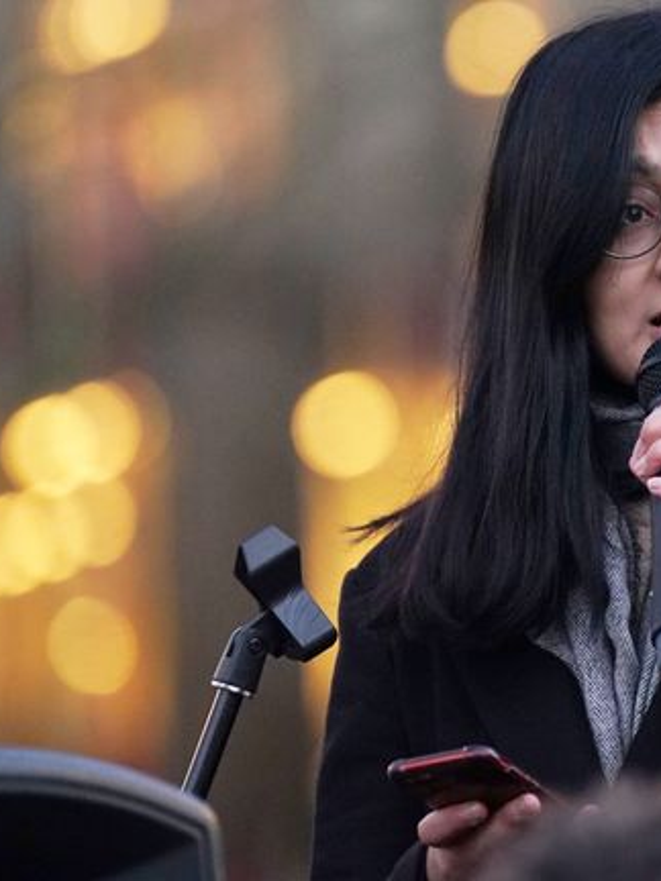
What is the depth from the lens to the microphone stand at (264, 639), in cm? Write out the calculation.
Edges: (269, 525), (204, 800)
Physical span parallel to the image plane ≈ 24.1 cm
Apparent span = √((269 − 204)² + (800 − 525)²) = 283 px
Focal length ≈ 6660 px
Depth = focal length × physical span / apparent span = 6660 × 24.1 / 283 = 567.2 cm
